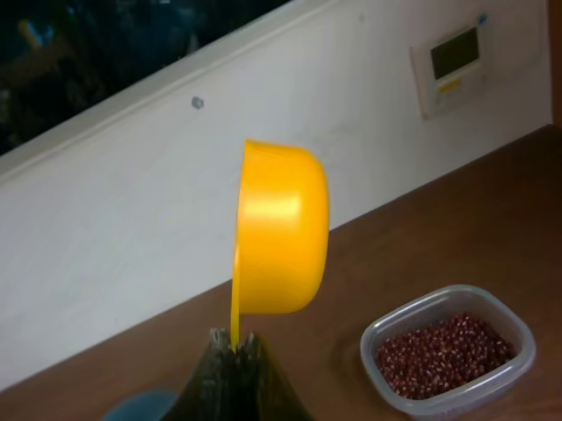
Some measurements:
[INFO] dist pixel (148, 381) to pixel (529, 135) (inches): 32.6
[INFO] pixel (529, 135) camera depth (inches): 30.3
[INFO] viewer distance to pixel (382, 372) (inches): 17.3
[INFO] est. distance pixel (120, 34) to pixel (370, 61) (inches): 15.4
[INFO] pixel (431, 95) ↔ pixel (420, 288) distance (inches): 12.8
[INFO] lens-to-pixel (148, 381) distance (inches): 24.0
